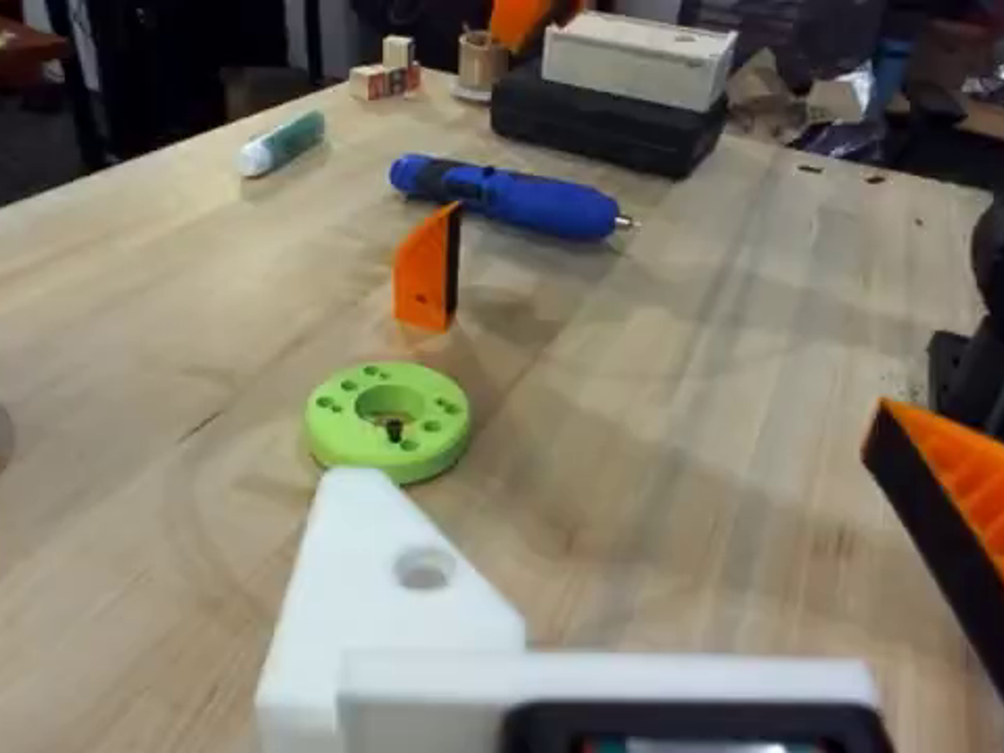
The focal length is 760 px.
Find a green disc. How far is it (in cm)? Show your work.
Pixel: (388, 408)
Edges: (309, 400), (467, 438)
Size in the image = sqrt((467 - 309)^2 + (438 - 400)^2) = 163 px
True size ≈ 8.9 cm
Distance from the camera = focal length * true size / size in the image = 760 * 8.9 / 163 = 41.5 cm
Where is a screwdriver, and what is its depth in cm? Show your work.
Pixel: (559, 208)
Edges: (391, 166), (633, 226)
Size in the image = sqrt((633 - 391)^2 + (226 - 166)^2) = 249 px
True size ≈ 21.8 cm
Distance from the camera = focal length * true size / size in the image = 760 * 21.8 / 249 = 66.5 cm
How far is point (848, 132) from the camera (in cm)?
164.2
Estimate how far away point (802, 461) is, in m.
0.443
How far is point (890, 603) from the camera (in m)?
0.363
